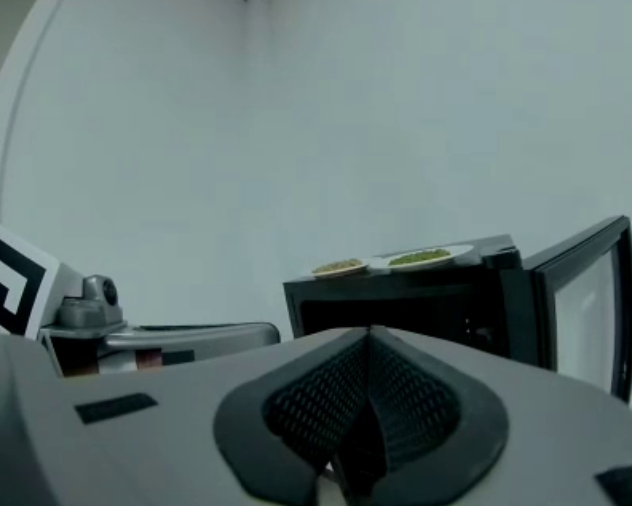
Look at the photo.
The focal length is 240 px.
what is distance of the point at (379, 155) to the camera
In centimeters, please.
about 63.8 centimeters
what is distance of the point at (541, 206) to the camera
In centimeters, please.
about 37.7 centimeters
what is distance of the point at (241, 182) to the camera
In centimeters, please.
about 97.1 centimeters
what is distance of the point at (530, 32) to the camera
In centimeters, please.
about 27.2 centimeters
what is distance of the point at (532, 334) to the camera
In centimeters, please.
about 16.4 centimeters
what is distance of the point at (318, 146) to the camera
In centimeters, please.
about 78.8 centimeters
